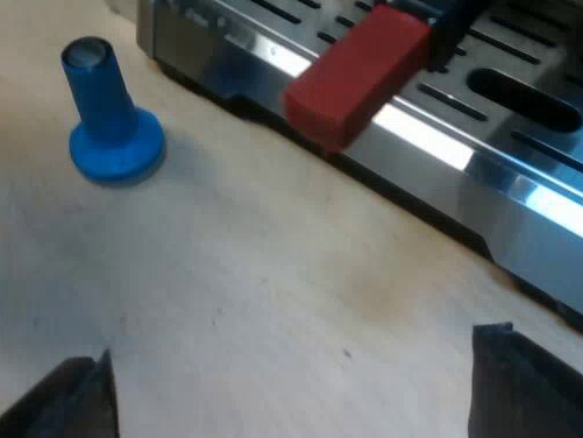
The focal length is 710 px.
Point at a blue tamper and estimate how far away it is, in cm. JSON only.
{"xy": [118, 142], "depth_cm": 37.1}
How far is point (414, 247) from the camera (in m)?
0.35
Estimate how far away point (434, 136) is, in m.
0.32
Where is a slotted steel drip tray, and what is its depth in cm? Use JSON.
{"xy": [516, 141], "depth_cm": 31.4}
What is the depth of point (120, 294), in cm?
34.1
